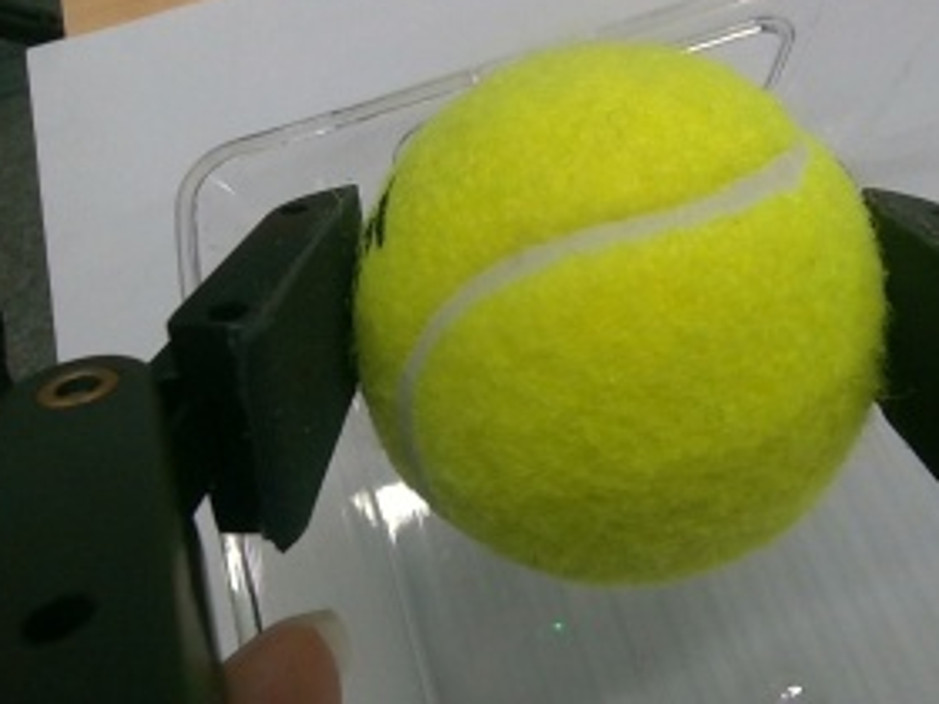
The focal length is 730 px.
Question: i wonder if the yellow tennis ball @ (622, 300) is wider than 13 cm
Answer: no

